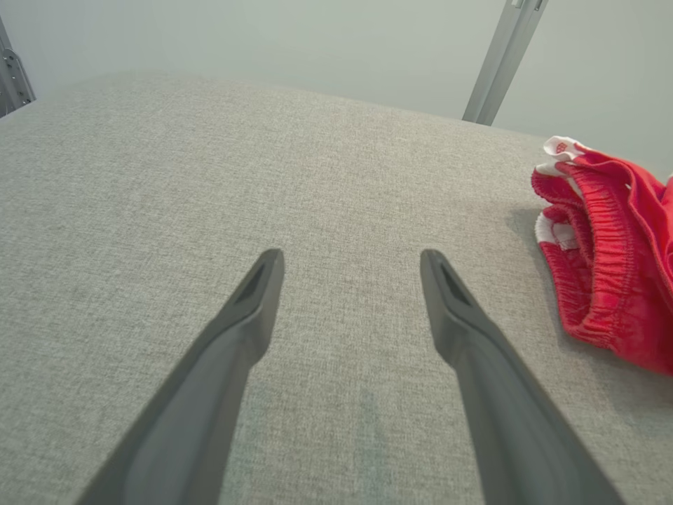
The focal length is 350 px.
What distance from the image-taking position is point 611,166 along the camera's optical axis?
0.578 feet

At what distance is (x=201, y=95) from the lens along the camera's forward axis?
0.341 meters

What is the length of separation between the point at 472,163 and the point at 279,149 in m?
0.171

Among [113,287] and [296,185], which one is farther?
[296,185]

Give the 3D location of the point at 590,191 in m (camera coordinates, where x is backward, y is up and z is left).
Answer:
(-0.180, 0.033, -0.138)

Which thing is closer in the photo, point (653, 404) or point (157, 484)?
point (157, 484)

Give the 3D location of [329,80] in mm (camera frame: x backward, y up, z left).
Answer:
(-675, 346, 13)

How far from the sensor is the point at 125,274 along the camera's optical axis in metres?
0.177

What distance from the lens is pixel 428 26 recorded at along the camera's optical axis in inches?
23.24

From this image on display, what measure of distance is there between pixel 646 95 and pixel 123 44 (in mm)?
1047

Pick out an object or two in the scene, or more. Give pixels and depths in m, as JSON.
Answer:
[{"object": "red garment", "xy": [650, 280], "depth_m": 0.155}, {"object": "white label", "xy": [561, 148], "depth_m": 0.203}]

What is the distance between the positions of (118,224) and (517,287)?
238 mm

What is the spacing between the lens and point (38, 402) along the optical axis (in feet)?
0.443

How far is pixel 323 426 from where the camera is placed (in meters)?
0.143

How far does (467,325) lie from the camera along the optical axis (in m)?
0.077

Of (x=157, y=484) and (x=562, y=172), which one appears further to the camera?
(x=562, y=172)

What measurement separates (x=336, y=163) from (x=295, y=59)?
1.642 feet

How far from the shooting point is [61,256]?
18.1 centimetres
